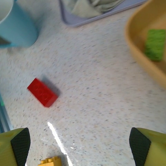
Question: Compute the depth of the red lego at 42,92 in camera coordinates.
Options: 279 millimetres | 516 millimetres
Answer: 279 millimetres

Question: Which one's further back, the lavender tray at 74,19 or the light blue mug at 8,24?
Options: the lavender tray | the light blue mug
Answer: the lavender tray

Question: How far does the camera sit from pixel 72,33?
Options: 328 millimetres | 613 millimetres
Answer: 328 millimetres

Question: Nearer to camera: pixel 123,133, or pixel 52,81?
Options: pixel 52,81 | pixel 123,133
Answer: pixel 123,133

